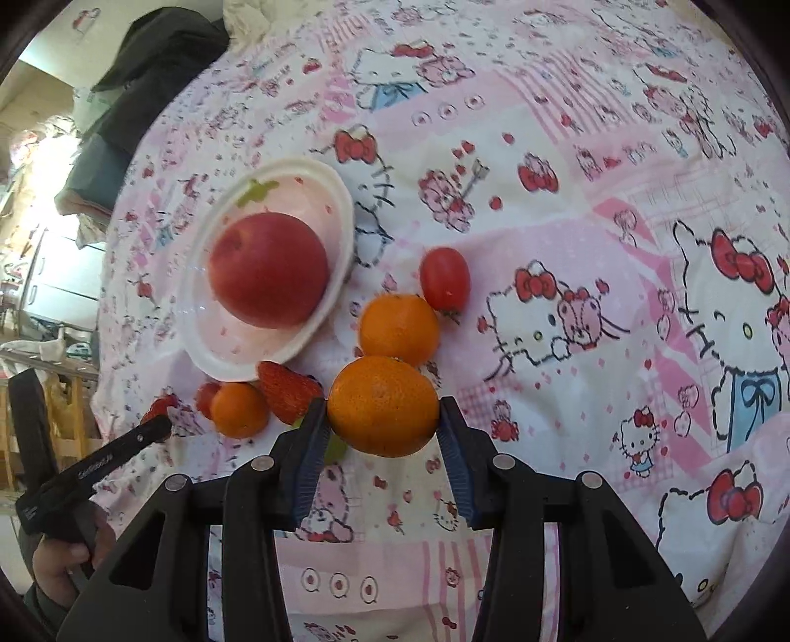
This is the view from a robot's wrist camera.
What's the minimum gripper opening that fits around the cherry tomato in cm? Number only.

2.8

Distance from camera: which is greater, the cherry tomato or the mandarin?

cherry tomato

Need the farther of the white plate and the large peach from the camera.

white plate

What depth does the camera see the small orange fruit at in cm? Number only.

18.9

